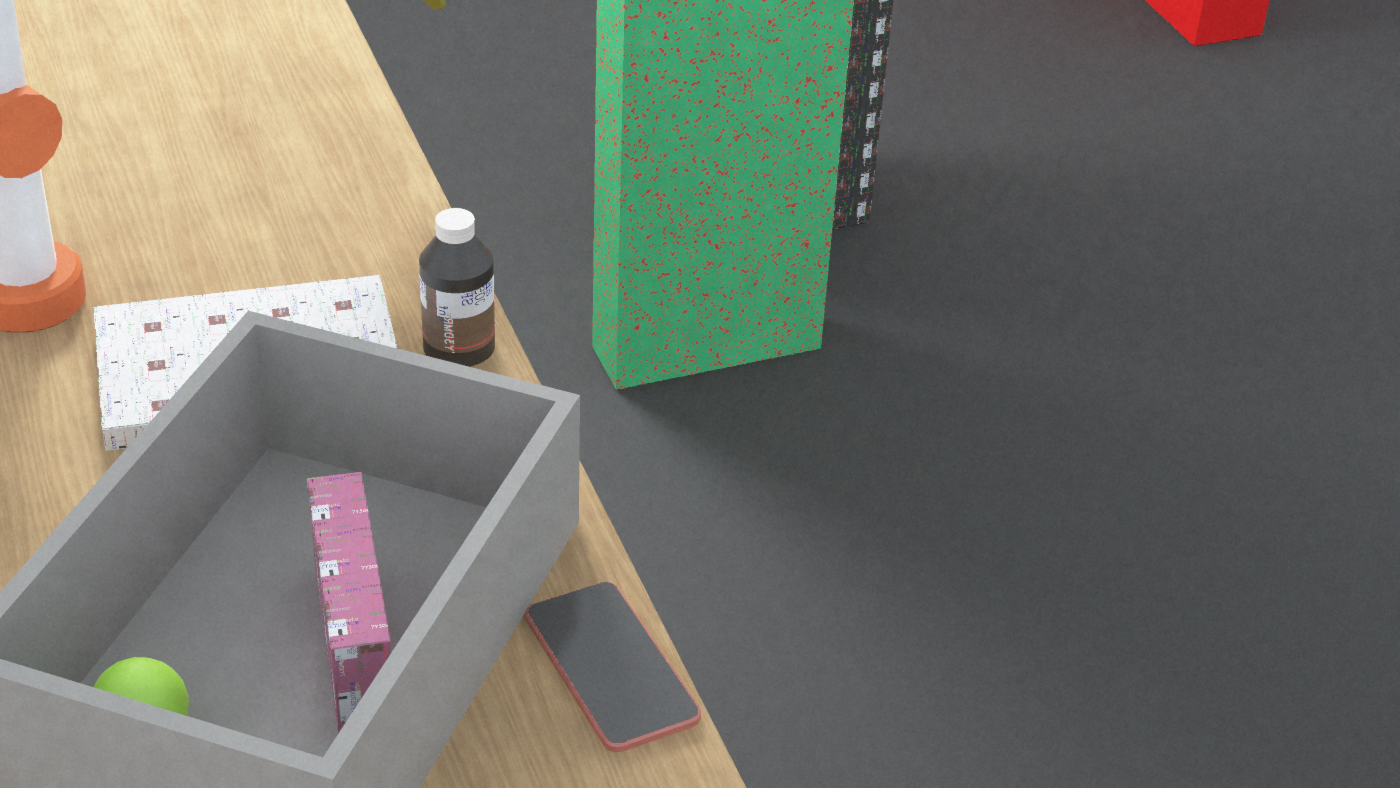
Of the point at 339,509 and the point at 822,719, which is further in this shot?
the point at 822,719

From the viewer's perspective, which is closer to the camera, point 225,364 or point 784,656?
point 225,364

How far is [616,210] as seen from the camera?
2.76 metres

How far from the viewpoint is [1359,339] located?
308.9cm

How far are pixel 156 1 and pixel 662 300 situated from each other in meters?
0.87

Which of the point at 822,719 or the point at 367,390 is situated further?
the point at 822,719

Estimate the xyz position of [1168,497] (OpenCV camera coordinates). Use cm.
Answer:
(59.8, 13.2, 280.7)

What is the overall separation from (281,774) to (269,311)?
0.58 meters

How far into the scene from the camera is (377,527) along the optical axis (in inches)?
62.95

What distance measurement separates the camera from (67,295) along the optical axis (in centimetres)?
176.7

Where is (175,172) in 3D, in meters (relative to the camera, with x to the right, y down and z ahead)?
(-0.466, -0.197, 1.957)

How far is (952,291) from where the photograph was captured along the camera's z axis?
10.299ft

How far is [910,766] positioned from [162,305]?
3.468 feet

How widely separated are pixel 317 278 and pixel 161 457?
0.37 m

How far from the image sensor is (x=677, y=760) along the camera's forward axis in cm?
144.0

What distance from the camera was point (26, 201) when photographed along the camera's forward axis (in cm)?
171.6

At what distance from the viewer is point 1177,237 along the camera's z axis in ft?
10.73
